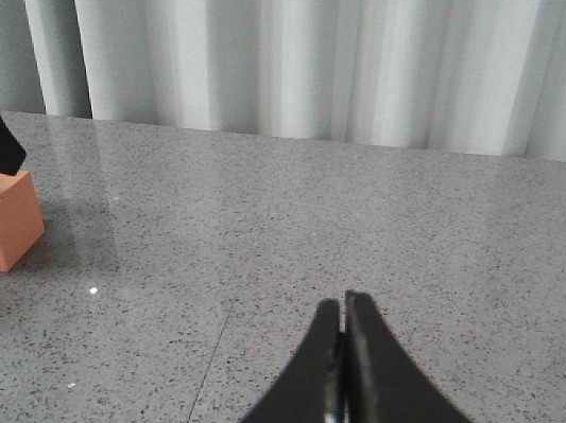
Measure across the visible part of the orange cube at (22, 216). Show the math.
Actual size ~ 7.1 cm
Edge pixels: (22, 171), (22, 256)
Size in pixels = 256 - 171 = 85 px
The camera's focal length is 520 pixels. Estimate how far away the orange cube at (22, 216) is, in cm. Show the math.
Depth = focal length * actual size / size in pixels = 520 * 7.1 / 85 = 43.4 cm
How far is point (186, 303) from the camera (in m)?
0.405
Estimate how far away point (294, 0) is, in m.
0.629
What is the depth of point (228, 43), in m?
0.662
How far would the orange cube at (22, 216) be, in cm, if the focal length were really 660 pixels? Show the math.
Depth = focal length * actual size / size in pixels = 660 * 7.1 / 85 = 55.1 cm
